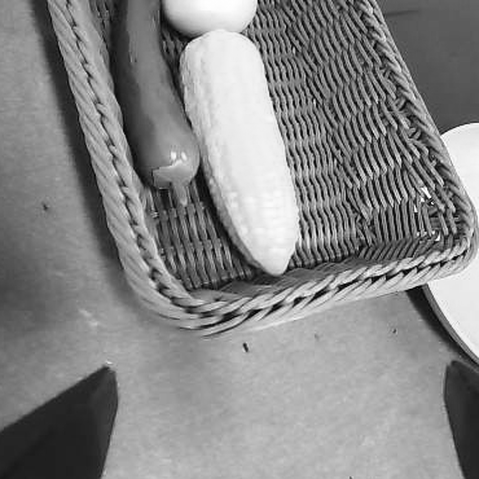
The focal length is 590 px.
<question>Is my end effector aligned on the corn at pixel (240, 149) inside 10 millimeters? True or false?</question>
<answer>false</answer>
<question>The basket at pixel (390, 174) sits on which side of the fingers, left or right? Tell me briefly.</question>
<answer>I'd say right.</answer>
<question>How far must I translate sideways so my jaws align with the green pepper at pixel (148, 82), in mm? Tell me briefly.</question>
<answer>72 millimeters left, approximately.</answer>
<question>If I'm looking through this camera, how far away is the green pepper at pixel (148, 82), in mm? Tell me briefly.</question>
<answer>It's roughly 309 millimeters from the lens.</answer>
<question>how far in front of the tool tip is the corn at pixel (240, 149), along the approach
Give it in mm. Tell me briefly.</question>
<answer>I'd say 191 millimeters.</answer>
